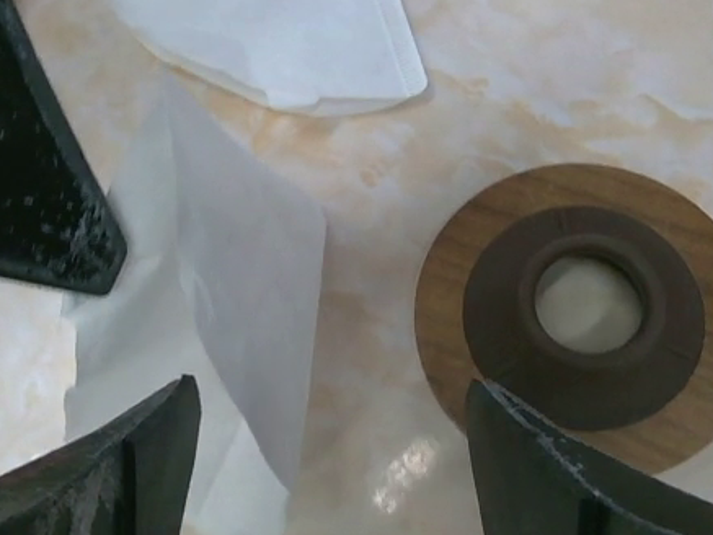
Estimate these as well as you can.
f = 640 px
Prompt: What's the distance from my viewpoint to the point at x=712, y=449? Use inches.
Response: 7.3 in

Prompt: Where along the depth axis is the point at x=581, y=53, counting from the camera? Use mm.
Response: 235 mm

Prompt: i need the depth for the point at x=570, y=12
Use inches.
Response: 9.5 in

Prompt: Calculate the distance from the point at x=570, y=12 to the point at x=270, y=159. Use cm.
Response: 12.3 cm

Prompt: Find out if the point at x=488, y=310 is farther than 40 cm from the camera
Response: No

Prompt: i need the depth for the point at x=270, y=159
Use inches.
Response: 9.4 in

